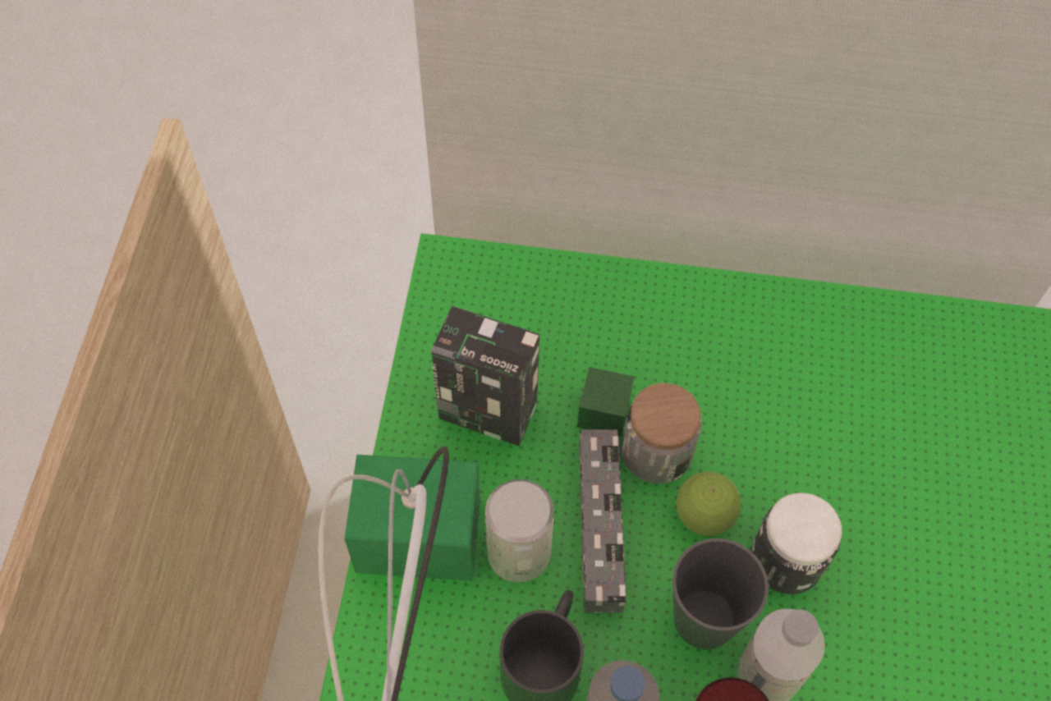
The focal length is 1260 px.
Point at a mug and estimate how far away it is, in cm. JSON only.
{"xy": [542, 655], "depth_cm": 125.7}
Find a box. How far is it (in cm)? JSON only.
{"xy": [601, 522], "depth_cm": 128.9}
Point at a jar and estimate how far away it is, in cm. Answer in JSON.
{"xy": [797, 542], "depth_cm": 121.9}
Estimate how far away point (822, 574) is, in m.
1.262
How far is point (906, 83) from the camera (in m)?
1.334
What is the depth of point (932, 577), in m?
1.306
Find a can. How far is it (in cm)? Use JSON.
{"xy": [519, 530], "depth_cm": 119.7}
